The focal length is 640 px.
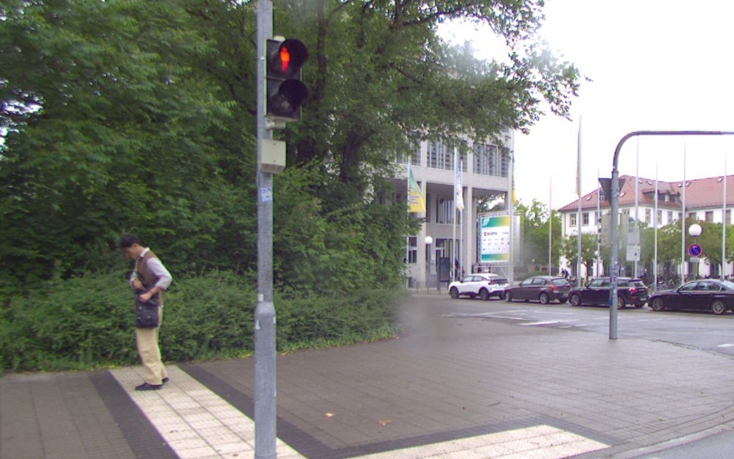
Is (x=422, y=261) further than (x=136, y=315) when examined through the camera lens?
Yes

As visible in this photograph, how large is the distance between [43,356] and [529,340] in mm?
9333

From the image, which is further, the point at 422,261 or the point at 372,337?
the point at 422,261

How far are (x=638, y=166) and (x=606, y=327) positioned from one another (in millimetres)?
21636

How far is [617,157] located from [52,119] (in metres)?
12.5

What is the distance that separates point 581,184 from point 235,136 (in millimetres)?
21625

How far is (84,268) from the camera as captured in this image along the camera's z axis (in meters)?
10.9

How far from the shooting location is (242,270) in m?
13.0

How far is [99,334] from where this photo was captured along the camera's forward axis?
31.2 ft

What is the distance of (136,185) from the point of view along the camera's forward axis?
33.9 feet

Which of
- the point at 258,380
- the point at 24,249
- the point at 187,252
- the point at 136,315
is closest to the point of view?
the point at 136,315

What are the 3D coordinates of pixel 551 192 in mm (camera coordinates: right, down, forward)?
(16812, -3260, 57037)

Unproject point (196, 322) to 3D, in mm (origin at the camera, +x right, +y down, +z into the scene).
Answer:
(-2720, 1450, 10539)

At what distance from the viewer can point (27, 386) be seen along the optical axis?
315 inches

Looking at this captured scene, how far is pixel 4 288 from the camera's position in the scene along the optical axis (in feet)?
33.7

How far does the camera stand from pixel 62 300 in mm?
9521

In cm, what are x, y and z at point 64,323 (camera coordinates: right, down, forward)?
(-420, 128, 930)

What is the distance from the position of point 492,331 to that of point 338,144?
8.48 meters

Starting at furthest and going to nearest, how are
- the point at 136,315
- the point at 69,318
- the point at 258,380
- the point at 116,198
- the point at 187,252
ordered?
the point at 187,252
the point at 116,198
the point at 69,318
the point at 258,380
the point at 136,315

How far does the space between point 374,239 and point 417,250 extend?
3842 centimetres

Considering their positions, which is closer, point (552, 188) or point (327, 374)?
point (327, 374)

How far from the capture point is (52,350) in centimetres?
938

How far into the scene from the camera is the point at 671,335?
16.4 metres
